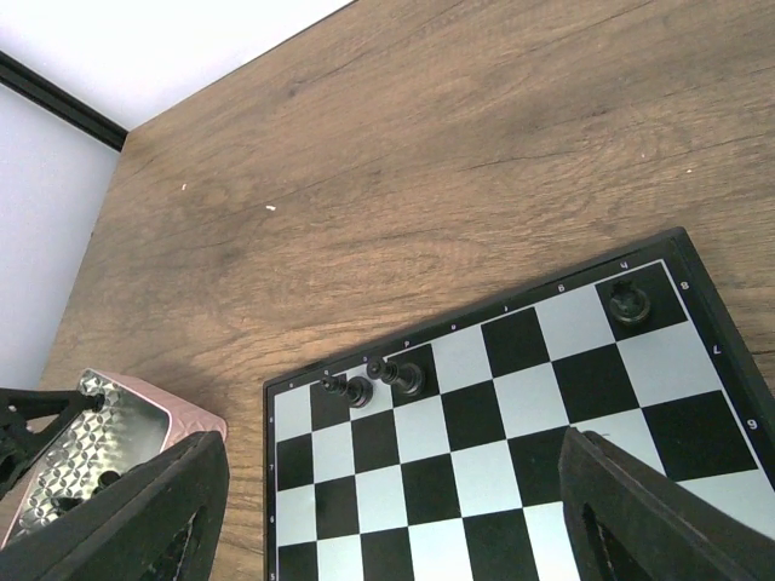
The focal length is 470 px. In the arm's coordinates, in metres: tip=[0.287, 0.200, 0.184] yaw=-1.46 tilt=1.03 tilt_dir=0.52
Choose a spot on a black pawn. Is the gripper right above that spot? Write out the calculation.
Black pawn: at (631, 303)
Going straight down, the gripper lands at: (590, 500)
Error right in the picture ≈ 0.039 m
Error up in the picture ≈ 0.079 m
Picture right, in the arm's axes = (cos(yaw), sin(yaw)) = (cos(-1.46), sin(-1.46)) = (0.111, -0.994)
Picture up, in the arm's axes = (-sin(yaw), cos(yaw)) = (0.994, 0.111)
Move = error right × picture right + error up × picture up = 0.039 × (0.111, -0.994) + 0.079 × (0.994, 0.111) = (0.083, -0.030) m
New position = tip + move = (0.287, 0.200) + (0.083, -0.030) = (0.370, 0.170) m
Distance to move = √(0.083² + (-0.030)²) = 0.088 m
Lined up (within 0.02 m)? 0.088 ≥ 0.02, so no
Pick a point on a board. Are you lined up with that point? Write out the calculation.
Board: at (431, 484)
Going straight down, the gripper lands at: (590, 500)
Error right in the picture ≈ -0.075 m
Error up in the picture ≈ 0.008 m
Picture right, in the arm's axes = (cos(yaw), sin(yaw)) = (cos(-1.46), sin(-1.46)) = (0.111, -0.994)
Picture up, in the arm's axes = (-sin(yaw), cos(yaw)) = (0.994, 0.111)
Move = error right × picture right + error up × picture up = -0.075 × (0.111, -0.994) + 0.008 × (0.994, 0.111) = (0.000, 0.075) m
New position = tip + move = (0.287, 0.200) + (0.000, 0.075) = (0.287, 0.275) m
Distance to move = √(0.000² + 0.075²) = 0.075 m
Lined up (within 0.02 m)? 0.075 ≥ 0.02, so no
